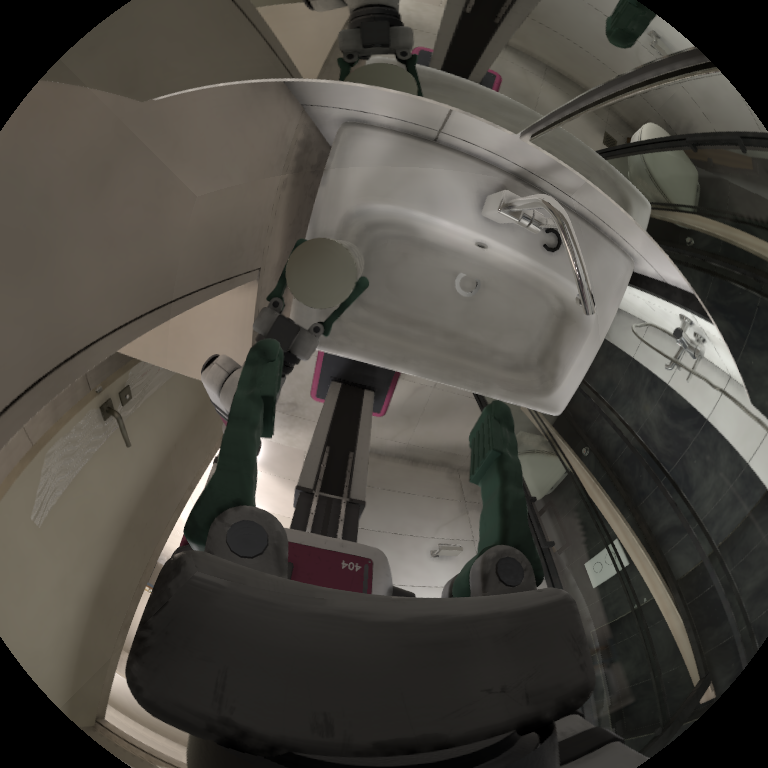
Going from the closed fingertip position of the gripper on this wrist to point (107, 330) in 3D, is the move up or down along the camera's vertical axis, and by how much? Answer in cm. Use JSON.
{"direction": "up", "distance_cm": 4.7}

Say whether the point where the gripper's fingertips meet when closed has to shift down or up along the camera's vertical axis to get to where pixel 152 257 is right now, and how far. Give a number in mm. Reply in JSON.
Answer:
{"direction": "up", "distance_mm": 116}

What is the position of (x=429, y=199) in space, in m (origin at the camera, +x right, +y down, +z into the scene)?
(0.077, -0.310, 0.390)

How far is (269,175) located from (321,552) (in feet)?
2.029

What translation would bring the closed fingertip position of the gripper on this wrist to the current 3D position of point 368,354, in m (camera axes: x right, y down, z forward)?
(-0.030, -0.063, 0.401)

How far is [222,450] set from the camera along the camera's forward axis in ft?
0.218

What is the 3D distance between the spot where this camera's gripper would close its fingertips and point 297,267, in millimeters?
235

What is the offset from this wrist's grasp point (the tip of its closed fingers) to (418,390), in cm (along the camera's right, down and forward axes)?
(19.6, 3.2, 142.7)

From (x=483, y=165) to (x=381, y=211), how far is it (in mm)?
202

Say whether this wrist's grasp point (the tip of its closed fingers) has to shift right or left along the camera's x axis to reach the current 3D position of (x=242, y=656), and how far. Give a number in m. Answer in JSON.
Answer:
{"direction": "left", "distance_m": 0.019}

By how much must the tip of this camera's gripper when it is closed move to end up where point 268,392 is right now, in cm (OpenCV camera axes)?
(-4.1, -0.2, -4.3)

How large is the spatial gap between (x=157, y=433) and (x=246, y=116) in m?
1.091

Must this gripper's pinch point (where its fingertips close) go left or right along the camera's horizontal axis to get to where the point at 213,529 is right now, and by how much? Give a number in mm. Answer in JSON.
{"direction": "left", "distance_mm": 36}

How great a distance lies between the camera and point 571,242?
0.235 metres

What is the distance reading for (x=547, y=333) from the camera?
23.62 inches

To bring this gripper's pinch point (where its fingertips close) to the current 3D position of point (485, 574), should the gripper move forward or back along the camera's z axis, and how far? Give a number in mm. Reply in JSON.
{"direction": "back", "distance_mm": 82}

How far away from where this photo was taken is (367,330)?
573 mm

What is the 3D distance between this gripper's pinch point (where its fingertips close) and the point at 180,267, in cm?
25.3

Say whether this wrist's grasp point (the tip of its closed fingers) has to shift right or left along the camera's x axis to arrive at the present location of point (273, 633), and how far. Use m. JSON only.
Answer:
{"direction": "left", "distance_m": 0.016}

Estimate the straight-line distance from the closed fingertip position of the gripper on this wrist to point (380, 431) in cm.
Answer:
160.8
